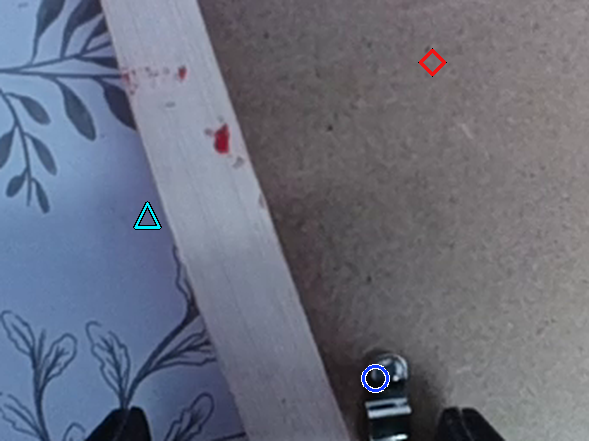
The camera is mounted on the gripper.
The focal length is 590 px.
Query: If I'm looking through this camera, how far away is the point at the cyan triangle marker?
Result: approximately 107 millimeters
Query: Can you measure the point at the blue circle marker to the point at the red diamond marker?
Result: approximately 61 millimeters
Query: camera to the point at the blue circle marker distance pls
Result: approximately 106 millimeters
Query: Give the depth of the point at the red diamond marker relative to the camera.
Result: approximately 109 millimeters
